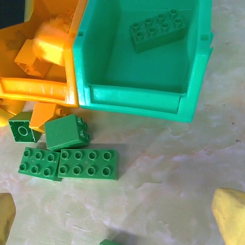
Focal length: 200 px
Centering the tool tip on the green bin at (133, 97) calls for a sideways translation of 2.3 cm to the right.
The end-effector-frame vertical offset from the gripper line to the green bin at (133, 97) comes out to 1.1 cm up.
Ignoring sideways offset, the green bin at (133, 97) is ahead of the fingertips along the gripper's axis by 12.5 cm.
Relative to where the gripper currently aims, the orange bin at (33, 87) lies 9.2 cm to the left and 1.1 cm up.
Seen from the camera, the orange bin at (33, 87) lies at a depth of 23.6 cm.
